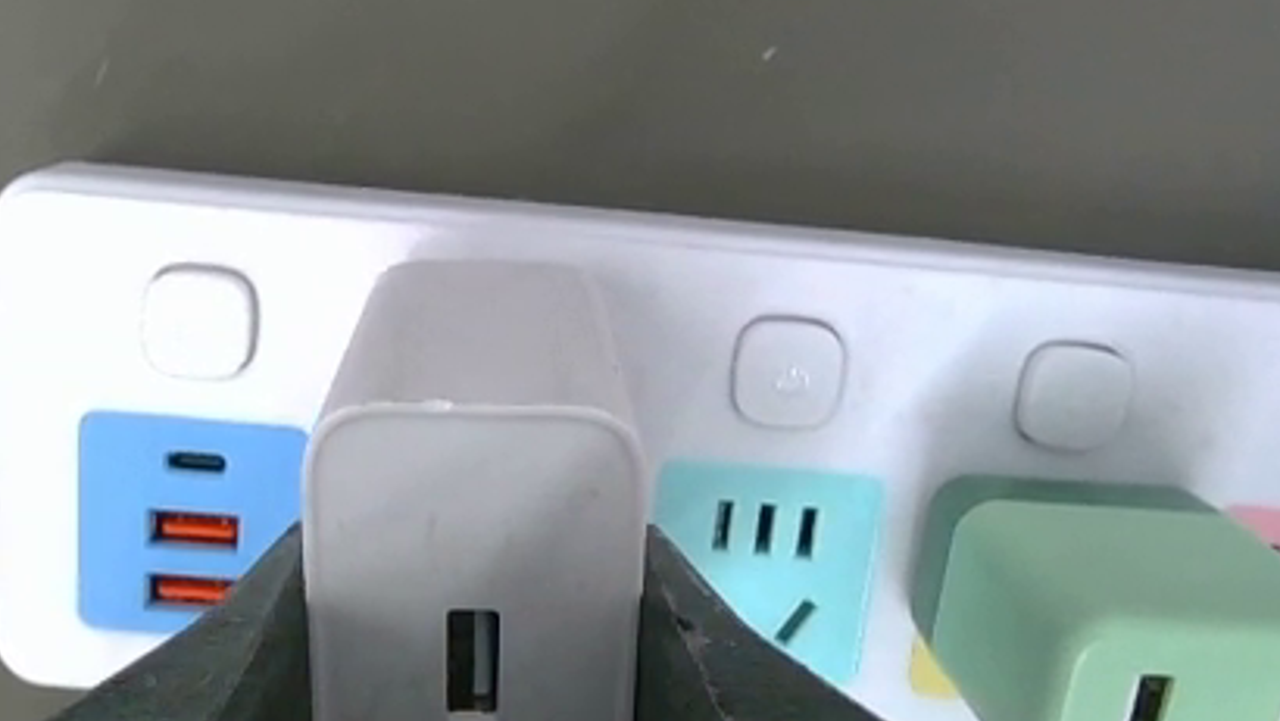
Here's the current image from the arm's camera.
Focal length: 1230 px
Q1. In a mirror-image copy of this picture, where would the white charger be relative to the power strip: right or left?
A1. right

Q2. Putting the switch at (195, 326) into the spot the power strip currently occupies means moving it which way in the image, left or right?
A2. right

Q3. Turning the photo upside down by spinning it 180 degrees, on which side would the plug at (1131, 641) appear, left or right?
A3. left

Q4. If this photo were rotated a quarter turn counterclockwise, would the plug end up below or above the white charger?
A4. above

